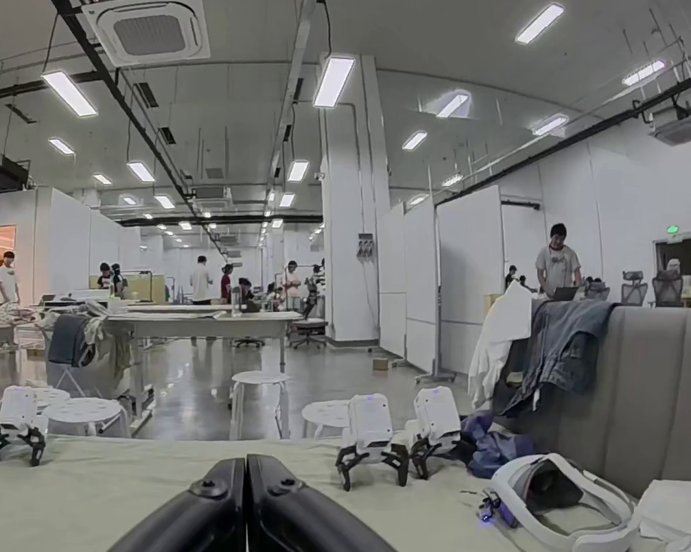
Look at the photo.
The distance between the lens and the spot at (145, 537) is 0.06 m.
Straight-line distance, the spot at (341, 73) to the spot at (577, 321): 4.24 m.
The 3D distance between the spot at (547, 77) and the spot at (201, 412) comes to 8.35 m.
